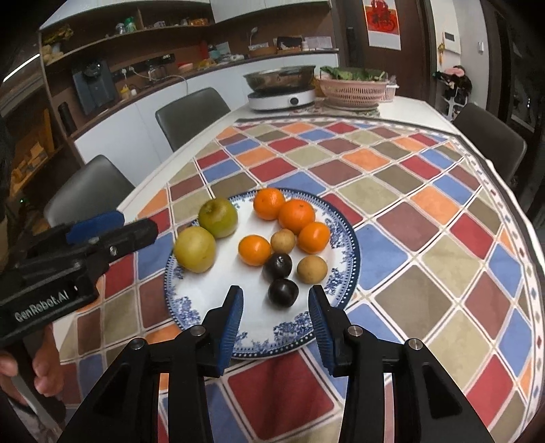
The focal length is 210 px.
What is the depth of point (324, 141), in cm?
40.7
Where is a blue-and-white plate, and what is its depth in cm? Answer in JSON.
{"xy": [295, 335], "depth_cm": 15.6}
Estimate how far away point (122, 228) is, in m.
0.101
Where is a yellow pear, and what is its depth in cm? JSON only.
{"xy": [195, 248], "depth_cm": 20.0}
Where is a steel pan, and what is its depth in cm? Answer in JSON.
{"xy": [281, 86], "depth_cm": 56.0}
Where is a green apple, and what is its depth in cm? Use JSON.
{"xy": [218, 217], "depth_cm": 23.0}
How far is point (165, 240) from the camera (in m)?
0.282
